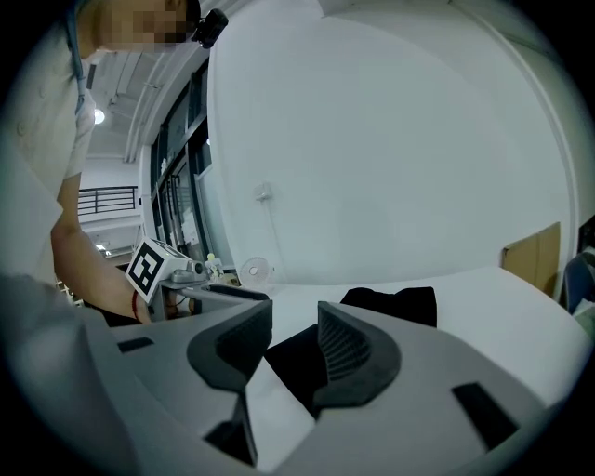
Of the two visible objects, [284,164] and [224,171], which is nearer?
[284,164]

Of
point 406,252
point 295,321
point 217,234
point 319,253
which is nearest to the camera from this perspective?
point 295,321

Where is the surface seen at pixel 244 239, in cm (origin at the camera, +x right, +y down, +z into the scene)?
(-32.3, 3.4, 85.4)

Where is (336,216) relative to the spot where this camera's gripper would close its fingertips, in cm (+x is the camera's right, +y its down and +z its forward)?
(18.0, -12.9, 47.5)

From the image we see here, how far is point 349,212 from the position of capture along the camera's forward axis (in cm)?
55.4

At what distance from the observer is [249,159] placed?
741 millimetres

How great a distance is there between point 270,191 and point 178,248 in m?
2.494

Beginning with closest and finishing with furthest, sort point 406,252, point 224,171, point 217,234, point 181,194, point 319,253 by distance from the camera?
point 406,252 → point 319,253 → point 224,171 → point 217,234 → point 181,194

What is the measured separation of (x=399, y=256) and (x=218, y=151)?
4.062 feet

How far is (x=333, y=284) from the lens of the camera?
0.631m

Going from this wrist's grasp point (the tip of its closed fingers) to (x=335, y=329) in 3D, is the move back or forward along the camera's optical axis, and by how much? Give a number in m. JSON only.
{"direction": "back", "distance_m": 0.025}

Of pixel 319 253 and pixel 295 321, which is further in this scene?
pixel 319 253

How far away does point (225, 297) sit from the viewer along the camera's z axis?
15.0 cm

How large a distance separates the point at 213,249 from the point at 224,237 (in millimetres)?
346

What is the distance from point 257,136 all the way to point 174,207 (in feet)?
7.848

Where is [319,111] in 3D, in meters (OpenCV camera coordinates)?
(0.111, -0.570, 0.523)

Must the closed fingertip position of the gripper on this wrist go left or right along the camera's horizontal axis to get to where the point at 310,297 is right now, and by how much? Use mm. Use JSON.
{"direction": "right", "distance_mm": 65}

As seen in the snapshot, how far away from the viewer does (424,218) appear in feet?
1.392

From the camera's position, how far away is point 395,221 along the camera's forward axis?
477 millimetres

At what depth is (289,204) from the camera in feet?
2.209

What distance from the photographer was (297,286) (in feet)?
2.060

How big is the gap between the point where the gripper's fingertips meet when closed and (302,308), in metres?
0.385

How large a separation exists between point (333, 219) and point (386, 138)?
40.5 centimetres

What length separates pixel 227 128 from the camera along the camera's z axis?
2.596 ft

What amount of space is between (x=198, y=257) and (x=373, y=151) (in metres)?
2.383

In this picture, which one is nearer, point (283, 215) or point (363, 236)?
point (363, 236)

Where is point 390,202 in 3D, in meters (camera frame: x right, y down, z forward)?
(0.368, -0.123, 0.475)
